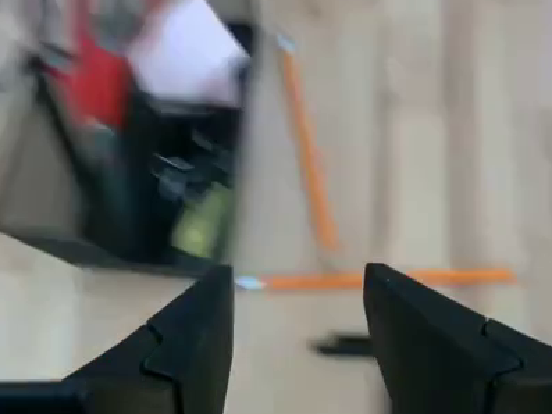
Q1. how far away is the spot at column 392, row 142 from the camera in this shot
A1. I'd estimate 0.324 metres.

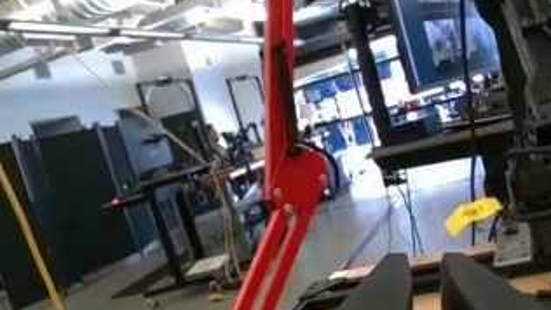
Q2. how far away is the spot at column 323, row 63 from the camera in this shot
A2. I'd estimate 4.858 metres.

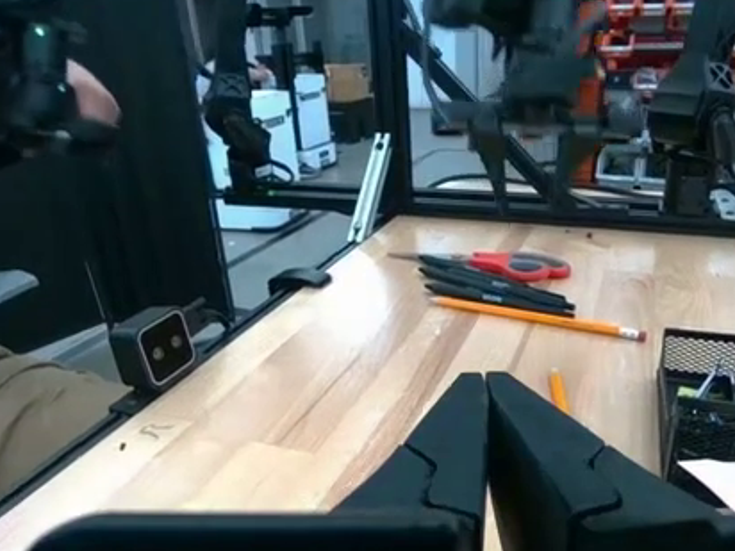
Q3. how far away is the spot at column 719, row 473 from the camera in this shot
A3. I'd estimate 0.237 metres.

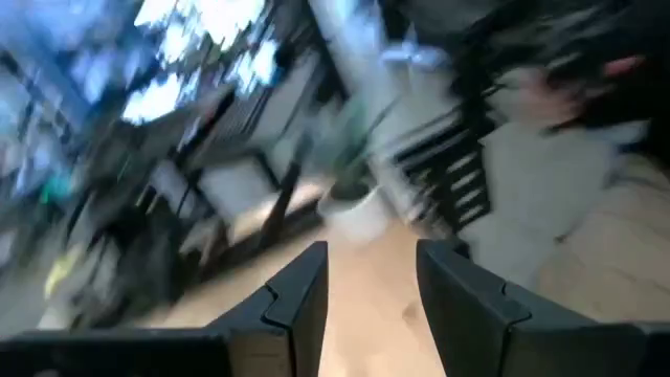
Q4. how far away is the spot at column 366, row 341 from the camera in this shot
A4. I'd estimate 0.403 metres.

